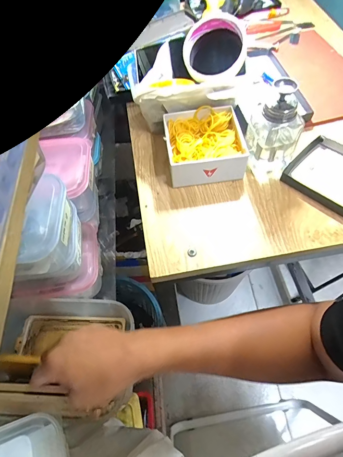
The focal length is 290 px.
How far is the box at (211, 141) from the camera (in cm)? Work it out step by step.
Edges: (166, 146), (246, 146)
Actual span ≈ 11.4 cm
Span in the image = 246 - 166 = 80 px
Distance = focal length · actual span / span in the image = 290 · 11.4 / 80 = 41.3 cm
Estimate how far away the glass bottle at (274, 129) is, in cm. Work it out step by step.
Edges: (294, 80), (254, 176)
Actual span ≈ 13.1 cm
Span in the image = √((294 - 254)² + (176 - 80)²) = 104 px
Distance = focal length · actual span / span in the image = 290 · 13.1 / 104 = 36.5 cm
